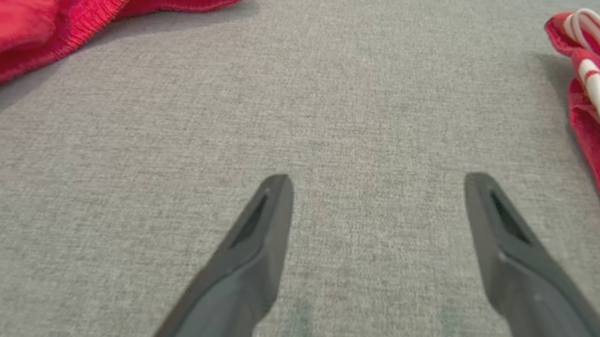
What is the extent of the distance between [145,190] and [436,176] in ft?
0.365

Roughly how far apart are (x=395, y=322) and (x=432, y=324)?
1.2cm

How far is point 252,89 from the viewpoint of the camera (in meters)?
0.211

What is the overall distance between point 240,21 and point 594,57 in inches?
7.39

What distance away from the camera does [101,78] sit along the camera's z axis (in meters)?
0.227

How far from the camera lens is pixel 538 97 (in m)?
0.192

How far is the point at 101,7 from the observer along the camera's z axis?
244 millimetres

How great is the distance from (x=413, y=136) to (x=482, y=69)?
0.216 ft

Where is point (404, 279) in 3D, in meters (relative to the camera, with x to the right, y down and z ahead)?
(0.035, 0.037, 0.141)

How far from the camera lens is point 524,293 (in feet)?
0.220

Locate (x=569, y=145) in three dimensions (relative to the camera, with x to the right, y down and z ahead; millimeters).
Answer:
(117, -10, 170)

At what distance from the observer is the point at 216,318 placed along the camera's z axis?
0.242 feet

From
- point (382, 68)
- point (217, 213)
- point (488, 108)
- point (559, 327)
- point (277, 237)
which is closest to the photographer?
point (559, 327)

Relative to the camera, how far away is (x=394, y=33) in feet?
0.783

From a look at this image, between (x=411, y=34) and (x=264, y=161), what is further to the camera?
(x=411, y=34)

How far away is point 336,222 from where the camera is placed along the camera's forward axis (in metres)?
0.158

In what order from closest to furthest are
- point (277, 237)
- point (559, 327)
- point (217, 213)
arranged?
point (559, 327), point (277, 237), point (217, 213)

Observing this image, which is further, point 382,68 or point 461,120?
point 382,68

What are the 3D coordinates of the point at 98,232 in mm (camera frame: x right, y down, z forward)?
(-69, 22, 167)

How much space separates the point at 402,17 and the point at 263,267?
0.696 feet

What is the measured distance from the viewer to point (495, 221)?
0.080 metres

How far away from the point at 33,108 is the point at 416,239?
180mm
